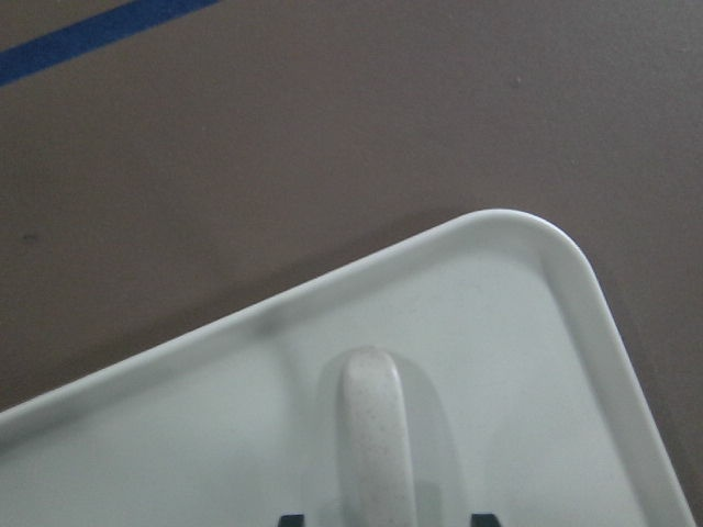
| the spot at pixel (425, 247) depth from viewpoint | 16 cm |
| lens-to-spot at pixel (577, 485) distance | 17 cm |
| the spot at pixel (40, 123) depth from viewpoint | 16 cm |
